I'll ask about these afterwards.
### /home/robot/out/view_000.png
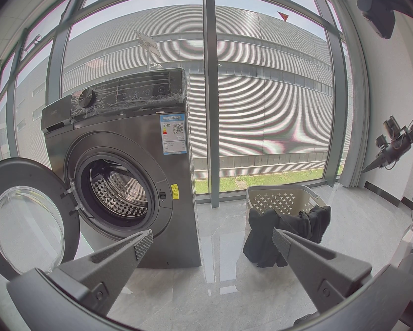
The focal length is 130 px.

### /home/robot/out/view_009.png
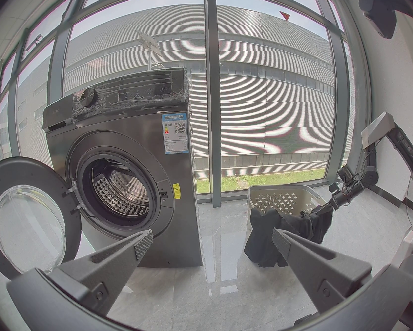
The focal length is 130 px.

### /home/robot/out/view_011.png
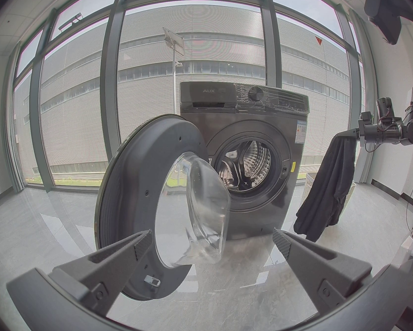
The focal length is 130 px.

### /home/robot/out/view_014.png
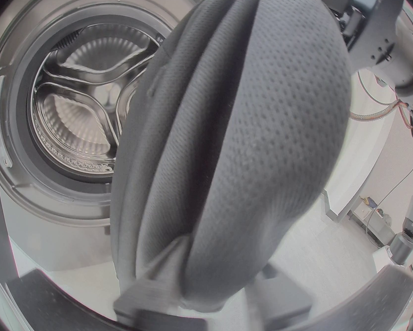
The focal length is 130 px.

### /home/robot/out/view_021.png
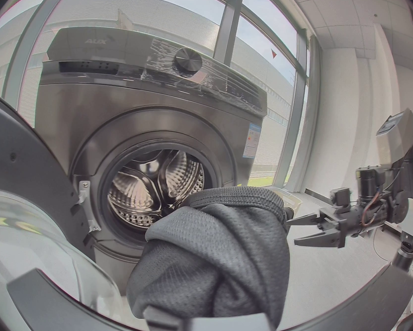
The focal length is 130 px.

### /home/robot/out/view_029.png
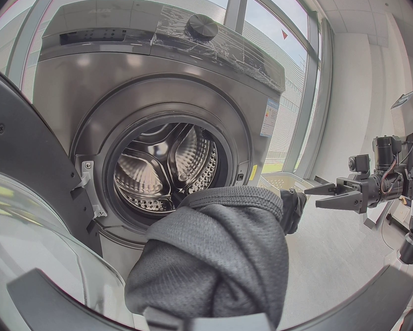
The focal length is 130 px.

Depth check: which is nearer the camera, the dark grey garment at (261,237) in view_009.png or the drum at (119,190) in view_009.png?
dark grey garment

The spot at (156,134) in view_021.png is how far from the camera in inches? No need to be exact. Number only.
10

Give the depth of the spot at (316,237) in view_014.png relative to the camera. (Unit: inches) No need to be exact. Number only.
30

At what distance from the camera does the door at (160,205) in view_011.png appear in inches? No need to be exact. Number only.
8

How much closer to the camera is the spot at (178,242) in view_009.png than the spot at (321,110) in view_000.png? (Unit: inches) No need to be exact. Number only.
20

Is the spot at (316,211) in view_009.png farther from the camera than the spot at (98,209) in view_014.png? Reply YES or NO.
YES

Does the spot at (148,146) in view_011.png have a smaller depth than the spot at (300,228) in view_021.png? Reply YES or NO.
YES

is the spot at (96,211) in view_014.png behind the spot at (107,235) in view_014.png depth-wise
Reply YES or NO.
NO

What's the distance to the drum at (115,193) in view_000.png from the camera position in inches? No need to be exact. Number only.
22

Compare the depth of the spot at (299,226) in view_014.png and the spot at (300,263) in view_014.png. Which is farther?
spot at (299,226) in view_014.png

